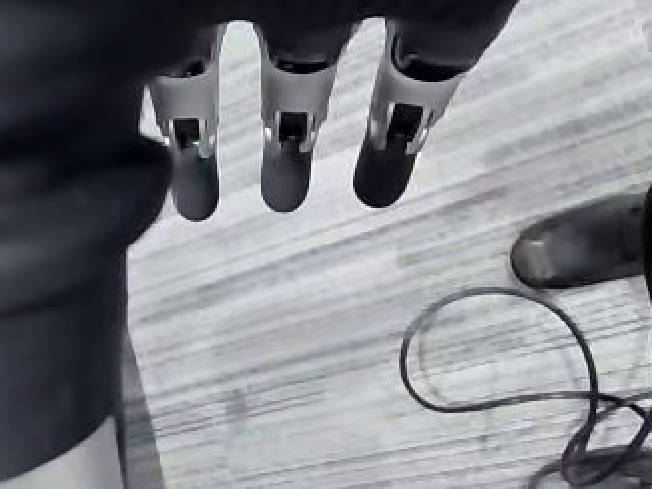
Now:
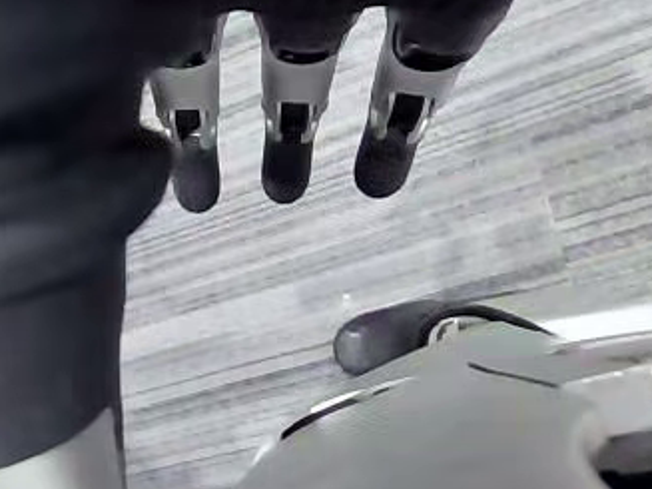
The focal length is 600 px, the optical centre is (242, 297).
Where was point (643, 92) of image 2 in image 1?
out of view
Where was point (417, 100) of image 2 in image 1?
on the gripper
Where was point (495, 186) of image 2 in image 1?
[583, 22]
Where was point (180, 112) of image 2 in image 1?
on the gripper
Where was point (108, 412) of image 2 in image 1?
on the gripper
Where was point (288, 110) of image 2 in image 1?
on the gripper
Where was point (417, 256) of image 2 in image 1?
[497, 106]
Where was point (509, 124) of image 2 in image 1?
out of view
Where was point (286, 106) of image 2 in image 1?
on the gripper
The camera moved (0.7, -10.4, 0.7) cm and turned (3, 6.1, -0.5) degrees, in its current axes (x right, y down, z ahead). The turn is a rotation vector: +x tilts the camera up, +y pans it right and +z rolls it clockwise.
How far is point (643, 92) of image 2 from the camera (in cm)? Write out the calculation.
Match in image 1: out of view, so can't triangulate
Depth by eye ~ 50.9 cm
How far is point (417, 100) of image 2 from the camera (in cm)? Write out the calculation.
Match in image 1: it moves with the camera, so can't triangulate
Depth by eye ~ 13.4 cm
